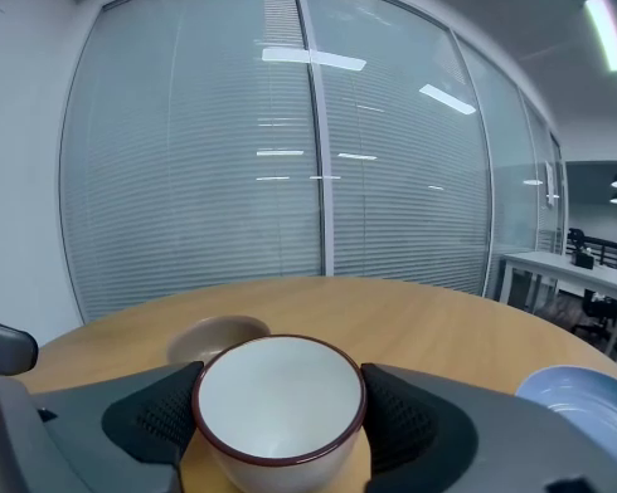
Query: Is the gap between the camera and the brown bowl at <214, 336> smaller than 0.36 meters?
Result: yes
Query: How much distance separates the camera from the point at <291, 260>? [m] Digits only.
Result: 0.691
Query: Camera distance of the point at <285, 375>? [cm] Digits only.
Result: 7.5
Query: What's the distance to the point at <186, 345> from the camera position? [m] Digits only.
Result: 0.181
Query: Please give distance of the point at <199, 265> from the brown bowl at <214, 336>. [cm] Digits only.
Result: 47.0
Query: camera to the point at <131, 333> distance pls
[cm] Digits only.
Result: 23.2
